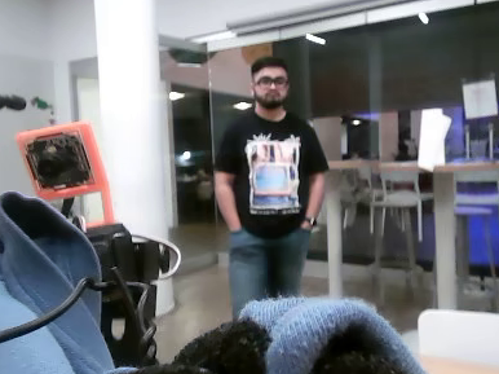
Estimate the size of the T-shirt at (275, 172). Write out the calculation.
Physical size ≈ 50.3 cm
Endpoints: (247, 111), (299, 224)
Apparent size = √((299 - 247)² + (224 - 111)²) = 124 px
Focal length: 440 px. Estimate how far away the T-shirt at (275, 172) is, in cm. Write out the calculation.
Distance from the camera = focal length · physical size / apparent size = 440 · 50.3 / 124 = 178.5 cm
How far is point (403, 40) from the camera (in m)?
3.007
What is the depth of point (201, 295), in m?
3.210
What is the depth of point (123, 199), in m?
2.563
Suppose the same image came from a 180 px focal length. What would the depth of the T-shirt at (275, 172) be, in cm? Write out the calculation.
Distance from the camera = focal length · physical size / apparent size = 180 · 50.3 / 124 = 73.0 cm
